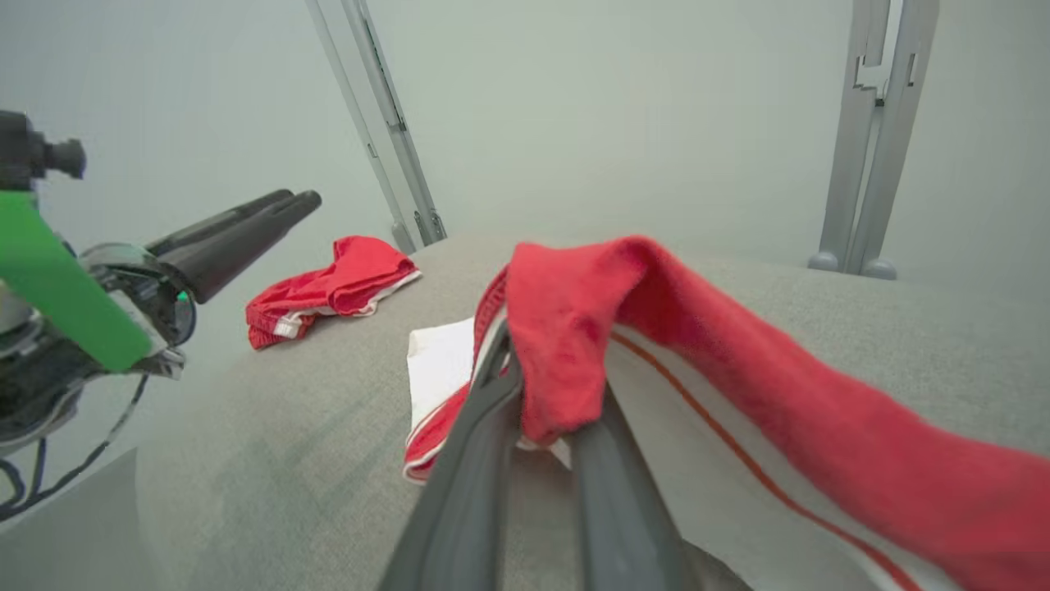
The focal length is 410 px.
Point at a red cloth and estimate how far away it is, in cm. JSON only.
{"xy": [340, 290], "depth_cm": 44.7}
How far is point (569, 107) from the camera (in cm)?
74.7
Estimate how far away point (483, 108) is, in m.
0.88
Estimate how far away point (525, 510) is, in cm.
21.8
